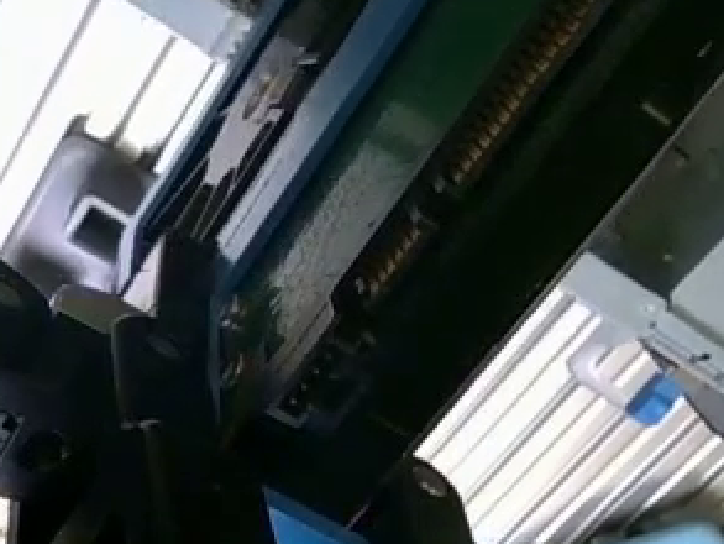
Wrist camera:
1. Compared with point [641, 92], is point [702, 433] closer to the camera?
no
2. Along the viewing direction, how far away is point [13, 97], in mm?
473 mm
3. how far away is point [492, 288] from the camera in this shot
(Unit: mm)
115 mm
4. Give me the depth of point [379, 82]. (Unit: mm)
136 mm
5. Find the distance between point [310, 478] and the camera. (Unit: mm)
121 mm
